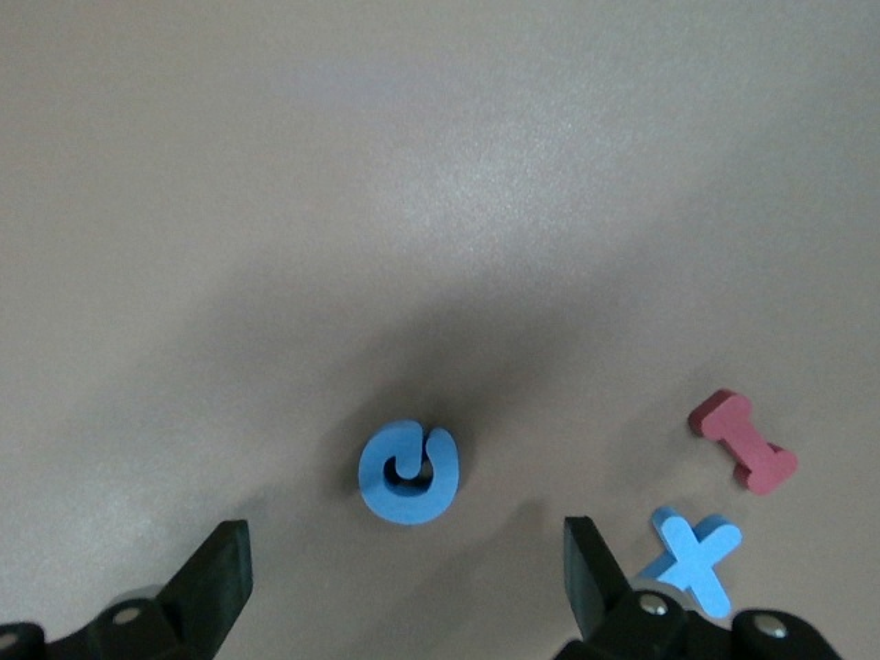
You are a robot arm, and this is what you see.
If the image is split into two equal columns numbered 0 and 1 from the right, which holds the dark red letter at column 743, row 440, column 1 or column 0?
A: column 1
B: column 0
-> B
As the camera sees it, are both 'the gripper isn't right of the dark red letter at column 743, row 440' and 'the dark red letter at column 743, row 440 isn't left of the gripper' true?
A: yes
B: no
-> A
